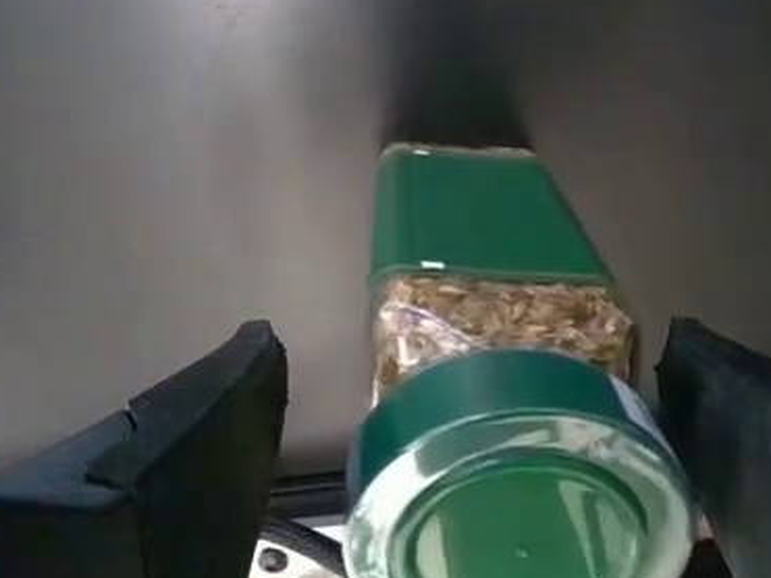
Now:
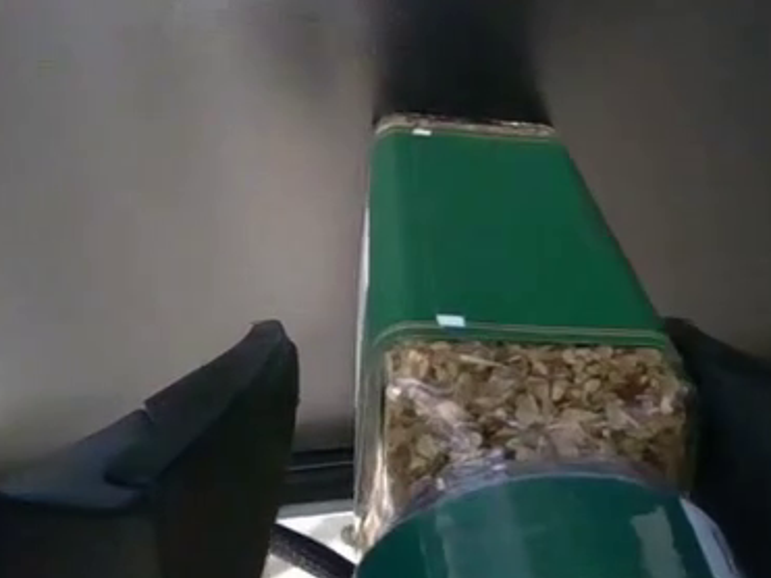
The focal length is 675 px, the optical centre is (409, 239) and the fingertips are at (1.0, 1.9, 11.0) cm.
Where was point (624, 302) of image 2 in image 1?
[578, 257]
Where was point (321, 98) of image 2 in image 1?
[339, 139]
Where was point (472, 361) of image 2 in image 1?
[448, 290]
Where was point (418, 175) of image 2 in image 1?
[415, 179]
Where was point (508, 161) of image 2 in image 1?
[492, 171]
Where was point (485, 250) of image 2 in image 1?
[466, 225]
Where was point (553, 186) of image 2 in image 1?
[529, 187]
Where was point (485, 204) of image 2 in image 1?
[469, 198]
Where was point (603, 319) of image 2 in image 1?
[559, 267]
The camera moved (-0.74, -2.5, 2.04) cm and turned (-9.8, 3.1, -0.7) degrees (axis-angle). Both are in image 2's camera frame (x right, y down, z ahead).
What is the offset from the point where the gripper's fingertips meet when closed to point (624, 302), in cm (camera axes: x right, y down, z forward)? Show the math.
Match in image 1: (578, 257)
Lens distortion: small
Without the rotation = (578, 257) rotated by (9.8, -3.1, 0.7) degrees = (542, 143)
Parallax in y = 143 - 302 = -159 px
Pixels from centre = 143 - 239 = -96 px
Depth = (focal length · move down - pixels from centre · move ahead) / parallax = (675 · (-2.5) - (-96) · 2.04) / (-159) = (-1687.5 - (-195.84)) / (-159) = -1491.66 / (-159) = 9.4 cm
Right of the camera = (x - centre x) · depth / focal length = (624 - 409) · 9.4 / 675 = 3.0 cm
Down from the camera = (y - centre y) · depth / focal length = (302 - 239) · 9.4 / 675 = 0.9 cm
From the fingertips = (right, down, depth) - fingertips = (3.0, 0.9, 9.4) - (1.0, 1.9, 11.0) = (2.0, -1.0, -1.6) cm
Would the fingertips close on that exact spot? maybe
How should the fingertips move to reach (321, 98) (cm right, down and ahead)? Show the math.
Match in image 1: (339, 139)
Lens distortion: small
Without the rotation = (339, 139) rotated by (9.8, -3.1, 0.7) degrees = (300, 14)
Parallax in y = 14 - 98 = -84 px
Pixels from centre = 14 - 239 = -225 px
Depth = (focal length · move down - pixels from centre · move ahead) / parallax = (675 · (-2.5) - (-225) · 2.04) / (-84) = (-1687.5 - (-459)) / (-84) = -1228.5 / (-84) = 14.6 cm
Right of the camera = (x - centre x) · depth / focal length = (321 - 409) · 14.6 / 675 = -1.9 cm
Down from the camera = (y - centre y) · depth / focal length = (98 - 239) · 14.6 / 675 = -3.0 cm
From the fingertips = (right, down, depth) - fingertips = (-1.9, -3.0, 14.6) - (1.0, 1.9, 11.0) = (-2.9, -4.9, 3.6) cm
Would the fingertips close on that exact spot? no
